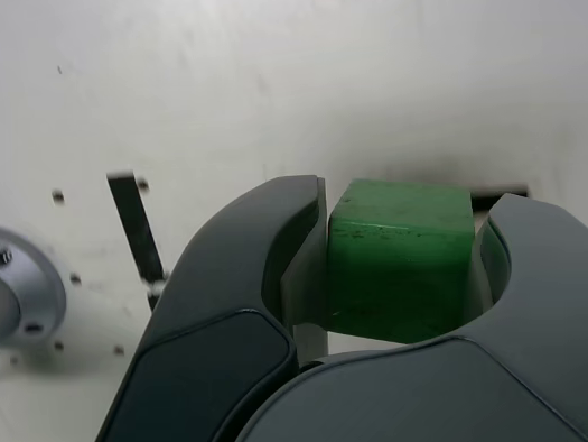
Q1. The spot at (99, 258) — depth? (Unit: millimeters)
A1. 337 millimetres.

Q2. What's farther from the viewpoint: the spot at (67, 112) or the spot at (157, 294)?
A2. The spot at (157, 294).

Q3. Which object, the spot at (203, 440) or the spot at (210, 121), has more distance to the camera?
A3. The spot at (210, 121).

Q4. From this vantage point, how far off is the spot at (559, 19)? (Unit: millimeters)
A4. 243 millimetres.

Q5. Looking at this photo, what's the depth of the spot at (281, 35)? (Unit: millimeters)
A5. 265 millimetres.

